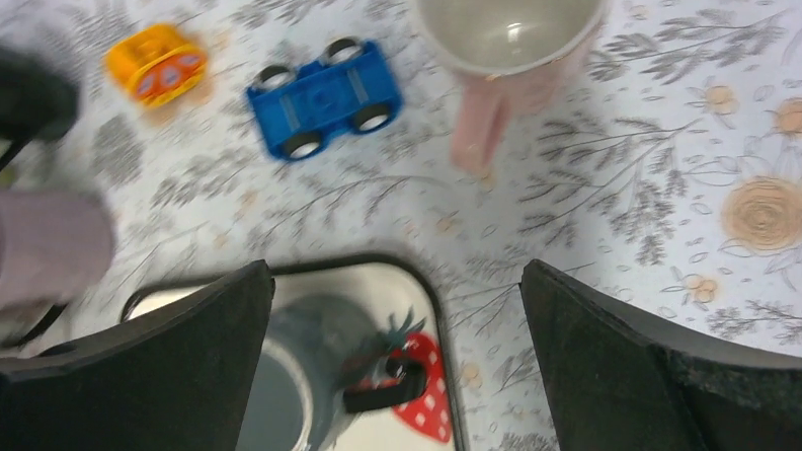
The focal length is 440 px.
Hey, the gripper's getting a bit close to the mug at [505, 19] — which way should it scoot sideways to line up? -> Right
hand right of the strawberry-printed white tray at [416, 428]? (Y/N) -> N
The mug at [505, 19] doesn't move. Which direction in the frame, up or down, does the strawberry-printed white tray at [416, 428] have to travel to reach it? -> Up
